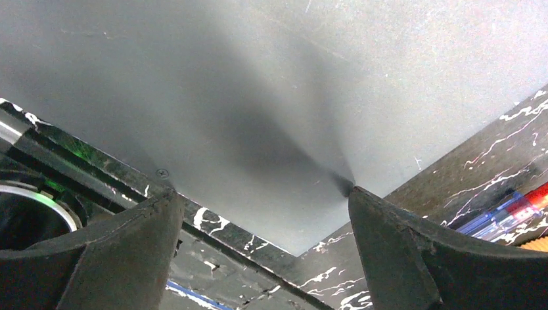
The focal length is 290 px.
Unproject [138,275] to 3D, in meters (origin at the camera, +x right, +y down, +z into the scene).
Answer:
(-0.047, 0.042, 0.097)

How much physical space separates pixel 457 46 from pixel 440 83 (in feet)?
0.048

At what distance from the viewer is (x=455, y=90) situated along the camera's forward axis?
12.2 cm

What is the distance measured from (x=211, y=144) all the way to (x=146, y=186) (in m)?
0.087

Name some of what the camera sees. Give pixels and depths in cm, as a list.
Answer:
- flat grey panel (259,77): 11.0 cm

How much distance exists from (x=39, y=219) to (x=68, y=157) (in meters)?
0.038

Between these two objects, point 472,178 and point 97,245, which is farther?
point 472,178

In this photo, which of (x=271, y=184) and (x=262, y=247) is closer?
(x=271, y=184)

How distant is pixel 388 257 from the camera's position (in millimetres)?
101

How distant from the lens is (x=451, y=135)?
0.445 feet

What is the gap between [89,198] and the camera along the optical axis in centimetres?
18.6

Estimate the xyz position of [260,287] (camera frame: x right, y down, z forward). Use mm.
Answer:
(-13, 132, 280)

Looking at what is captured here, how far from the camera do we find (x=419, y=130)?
132 mm

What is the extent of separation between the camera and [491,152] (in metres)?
0.209

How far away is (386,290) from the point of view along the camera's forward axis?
0.102 meters

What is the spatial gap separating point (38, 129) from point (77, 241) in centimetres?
11.7

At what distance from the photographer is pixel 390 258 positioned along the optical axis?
99 millimetres
